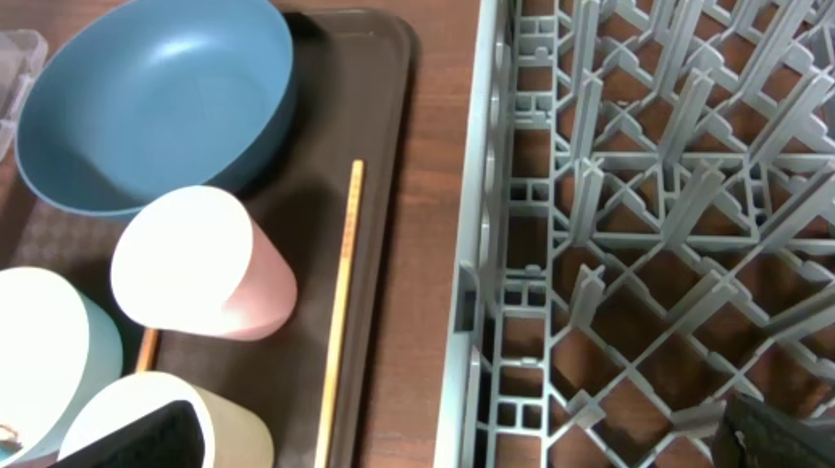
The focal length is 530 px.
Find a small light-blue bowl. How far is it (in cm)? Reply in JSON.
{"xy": [157, 117], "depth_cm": 40.8}
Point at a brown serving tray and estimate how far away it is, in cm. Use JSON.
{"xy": [354, 44], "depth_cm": 41.2}
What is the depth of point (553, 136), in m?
0.341
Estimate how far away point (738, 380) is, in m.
0.266
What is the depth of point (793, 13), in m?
0.274
